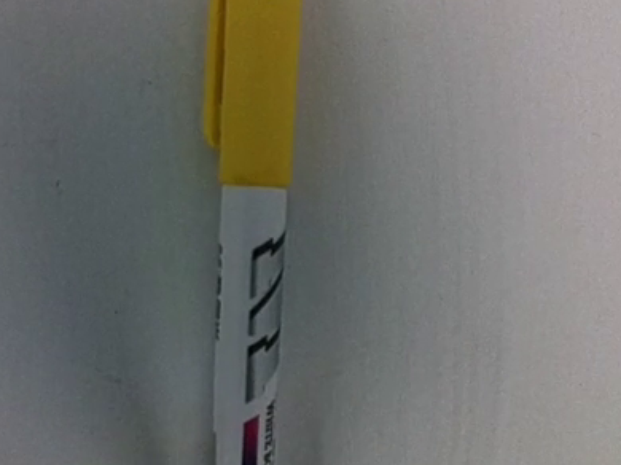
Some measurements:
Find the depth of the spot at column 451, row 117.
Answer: The camera is separated from the spot at column 451, row 117 by 3.8 inches.
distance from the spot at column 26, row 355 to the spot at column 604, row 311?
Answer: The segment joining the spot at column 26, row 355 and the spot at column 604, row 311 has a length of 4.5 inches.
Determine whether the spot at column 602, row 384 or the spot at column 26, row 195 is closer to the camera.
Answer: Of the spot at column 26, row 195 and the spot at column 602, row 384, the one nearer the lens is the spot at column 26, row 195.
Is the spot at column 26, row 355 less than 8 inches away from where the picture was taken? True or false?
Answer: True
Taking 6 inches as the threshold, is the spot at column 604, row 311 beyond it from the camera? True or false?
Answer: False
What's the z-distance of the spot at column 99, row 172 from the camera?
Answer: The depth at the spot at column 99, row 172 is 3.4 inches.
